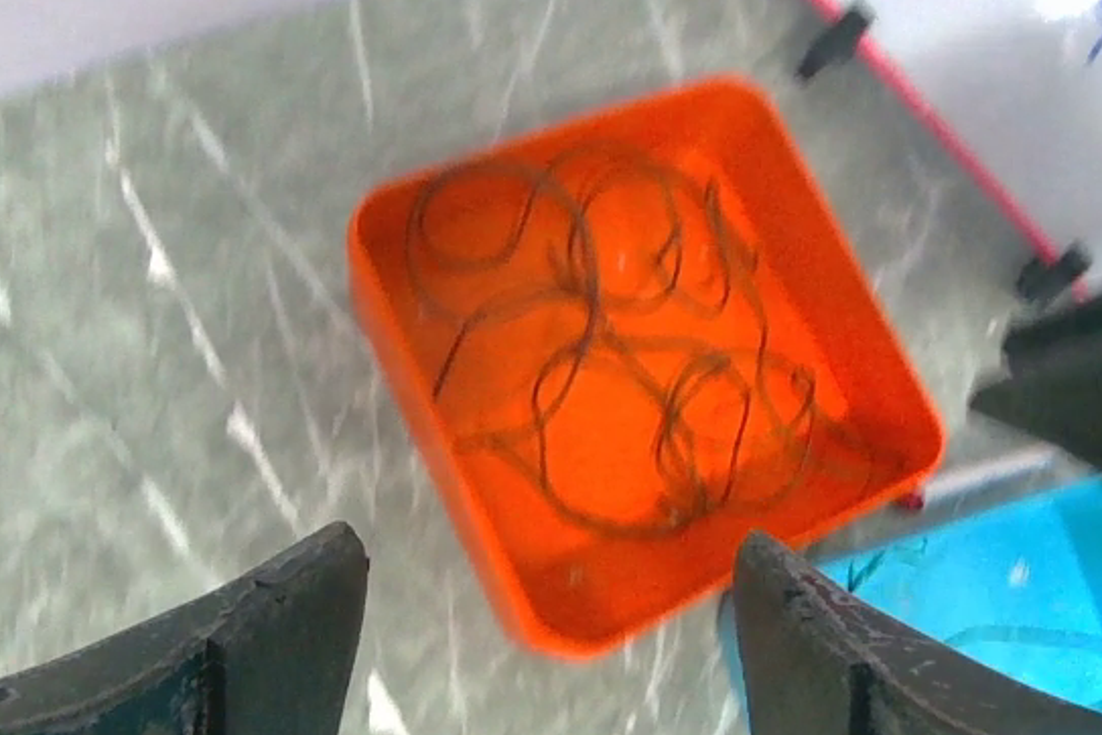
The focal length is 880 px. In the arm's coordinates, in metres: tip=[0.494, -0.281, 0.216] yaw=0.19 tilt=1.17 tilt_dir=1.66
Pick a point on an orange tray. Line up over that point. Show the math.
Orange tray: at (658, 394)
Where the gripper would land: (447, 624)
Gap right in the image ≈ 0.084 m
Gap up in the image ≈ 0.099 m
Image right, in the arm's axes = (cos(yaw), sin(yaw)) = (cos(0.19), sin(0.19)) = (0.982, 0.189)
Image up, in the arm's axes = (-sin(yaw), cos(yaw)) = (-0.189, 0.982)
Move = gap right × image right + gap up × image up = 0.084 × (0.982, 0.189) + 0.099 × (-0.189, 0.982) = (0.064, 0.113) m
New position = tip + move = (0.494, -0.281) + (0.064, 0.113) = (0.558, -0.168) m
Length of the move = √(0.064² + 0.113²) = 0.130 m
Lined up before moving (within 0.02 m)? 0.130 ≥ 0.02, so no
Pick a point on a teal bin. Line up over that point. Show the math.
Teal bin: at (1048, 583)
Where the gripper would land: (447, 624)
Gap right in the image ≈ 0.274 m
Gap up in the image ≈ 0.026 m
Image right, in the arm's axes = (cos(yaw), sin(yaw)) = (cos(0.19), sin(0.19)) = (0.982, 0.189)
Image up, in the arm's axes = (-sin(yaw), cos(yaw)) = (-0.189, 0.982)
Move = gap right × image right + gap up × image up = 0.274 × (0.982, 0.189) + 0.026 × (-0.189, 0.982) = (0.264, 0.077) m
New position = tip + move = (0.494, -0.281) + (0.264, 0.077) = (0.758, -0.204) m
Length of the move = √(0.264² + 0.077²) = 0.275 m
Lined up before moving (within 0.02 m)? 0.275 ≥ 0.02, so no
